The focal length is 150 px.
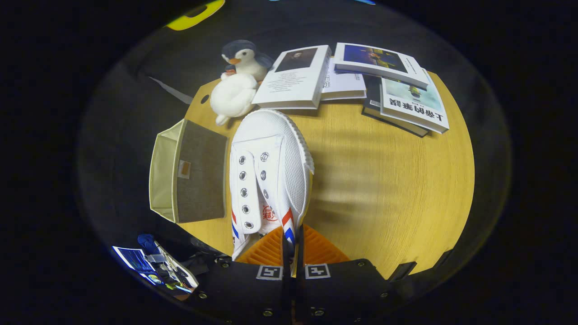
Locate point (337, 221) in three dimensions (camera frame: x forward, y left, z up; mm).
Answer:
(296, -95, -135)

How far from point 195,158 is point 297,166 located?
302 mm

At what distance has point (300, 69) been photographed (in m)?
0.296

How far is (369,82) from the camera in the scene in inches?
10.44

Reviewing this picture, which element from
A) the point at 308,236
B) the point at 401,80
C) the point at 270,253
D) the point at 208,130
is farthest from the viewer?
the point at 208,130

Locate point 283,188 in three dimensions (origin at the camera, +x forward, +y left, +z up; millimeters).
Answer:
(117, 8, -18)

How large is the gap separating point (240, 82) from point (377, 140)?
0.389 m

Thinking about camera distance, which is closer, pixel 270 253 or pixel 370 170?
pixel 270 253

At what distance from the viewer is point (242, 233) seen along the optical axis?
0.127 meters

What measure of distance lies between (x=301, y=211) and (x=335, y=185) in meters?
0.206

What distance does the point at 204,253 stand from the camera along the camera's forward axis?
2.657ft

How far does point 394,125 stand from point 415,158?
10.3 centimetres

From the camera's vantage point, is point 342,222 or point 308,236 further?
point 342,222

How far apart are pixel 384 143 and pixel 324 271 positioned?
12.63 inches

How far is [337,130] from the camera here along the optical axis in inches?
12.86

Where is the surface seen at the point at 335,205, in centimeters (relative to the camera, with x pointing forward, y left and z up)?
(30.4, -9.1, -9.3)

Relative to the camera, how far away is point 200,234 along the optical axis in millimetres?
425

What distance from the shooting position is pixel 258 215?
0.411 ft

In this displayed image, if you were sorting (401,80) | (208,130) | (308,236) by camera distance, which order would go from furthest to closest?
(208,130), (401,80), (308,236)

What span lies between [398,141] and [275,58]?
48.6 centimetres

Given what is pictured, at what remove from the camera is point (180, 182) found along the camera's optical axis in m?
0.252

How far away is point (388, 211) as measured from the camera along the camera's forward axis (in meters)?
0.263
